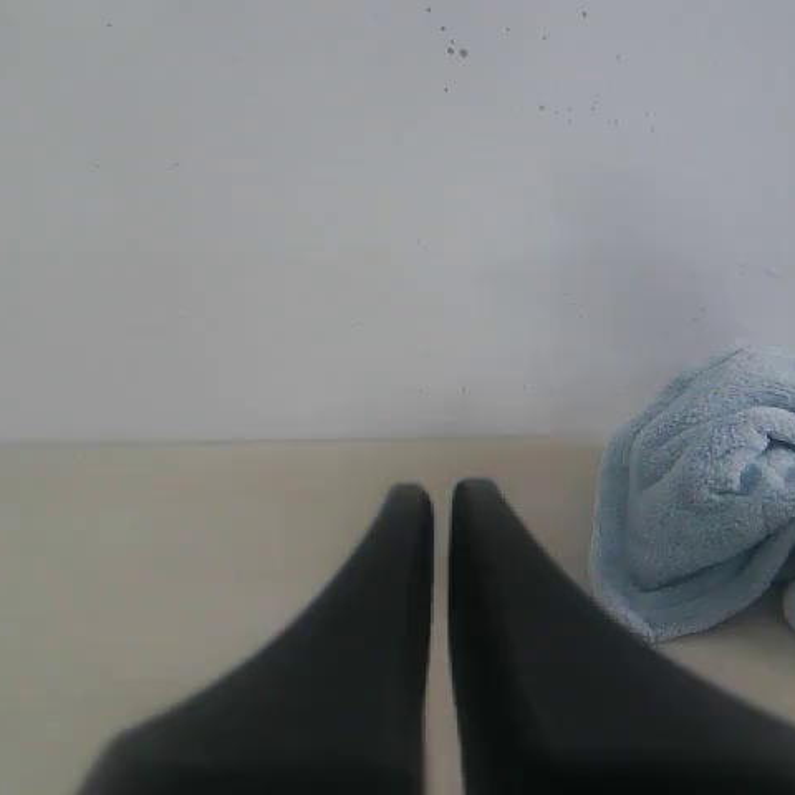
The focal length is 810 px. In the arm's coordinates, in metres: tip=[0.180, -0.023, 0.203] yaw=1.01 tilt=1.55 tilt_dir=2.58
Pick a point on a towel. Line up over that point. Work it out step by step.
Towel: at (751, 487)
Spot straight below the gripper: below the picture
Offset right in the picture: about 0.185 m
Offset up in the picture: about 0.315 m
Picture right, in the arm's axes = (cos(yaw), sin(yaw)) = (cos(1.01), sin(1.01)) = (0.532, 0.847)
Picture up, in the arm's axes = (-sin(yaw), cos(yaw)) = (-0.847, 0.532)
Move = offset right * picture right + offset up * picture up = 0.185 * (0.532, 0.847) + 0.315 * (-0.847, 0.532) = (-0.168, 0.324) m
New position = tip + move = (0.180, -0.023) + (-0.168, 0.324) = (0.012, 0.301) m
Distance to move = sqrt((-0.168)^2 + 0.324^2) = 0.365 m
Lined up to begin with (within 0.02 m)? 0.365 >= 0.02, so no
